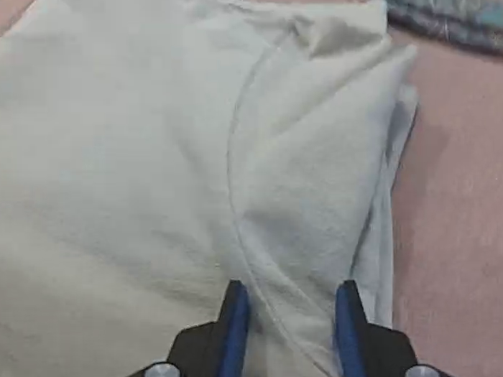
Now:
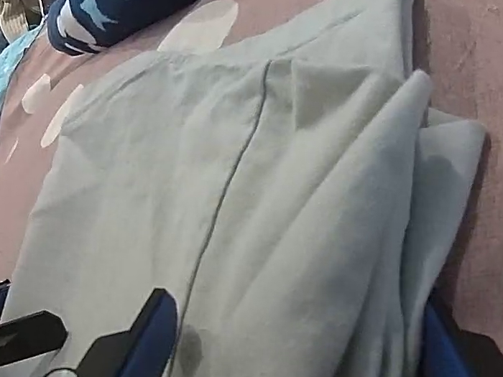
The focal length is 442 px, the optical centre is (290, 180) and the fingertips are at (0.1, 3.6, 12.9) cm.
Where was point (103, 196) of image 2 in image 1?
[98, 48]
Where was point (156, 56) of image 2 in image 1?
out of view
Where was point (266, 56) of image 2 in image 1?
[282, 12]
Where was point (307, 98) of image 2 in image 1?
[333, 38]
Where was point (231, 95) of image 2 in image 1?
[252, 21]
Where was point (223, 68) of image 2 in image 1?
[236, 7]
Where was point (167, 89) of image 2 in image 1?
[173, 1]
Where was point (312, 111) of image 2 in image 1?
[333, 48]
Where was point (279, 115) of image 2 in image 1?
[296, 47]
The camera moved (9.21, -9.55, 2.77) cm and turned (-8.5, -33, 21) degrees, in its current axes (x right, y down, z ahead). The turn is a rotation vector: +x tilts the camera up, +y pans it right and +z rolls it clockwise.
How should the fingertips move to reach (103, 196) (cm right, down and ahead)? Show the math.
Match in image 1: (98, 48)
Lens distortion: large, but it mostly cancels out here
With the camera's turn undone = (98, 48) rotated by (8.5, 33, -21) degrees = (312, 20)
Disparity in x = 312 − 103 = 209 px
Pixels from centre = 312 − 290 = 22 px
Depth = (focal length × move right − pixels from centre × move ahead) ÷ disparity = (442 × 9.21 − 22 × 2.77) ÷ 209 = (4070.82 − 60.94) ÷ 209 = 4009.88 ÷ 209 = 19.2 cm
Right of the camera ≈ -8.7 cm
Down from the camera ≈ 0.7 cm
Offset = (right, down, depth) − fingertips = (-8.7, 0.7, 19.2) − (0.1, 3.6, 12.9) = (-8.8, -2.9, 6.3) cm
Would the fingertips close on that exact spot? no
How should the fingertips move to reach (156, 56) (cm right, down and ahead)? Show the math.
Match in image 1: out of view, so can't triangulate
Depth ≈ 23.3 cm
Right of the camera ≈ -7.5 cm
Down from the camera ≈ -7.0 cm
Offset = (right, down, depth) − fingertips = (-7.5, -7.0, 23.3) − (0.1, 3.6, 12.9) = (-7.6, -10.6, 10.4) cm
Would the fingertips close on that exact spot? no
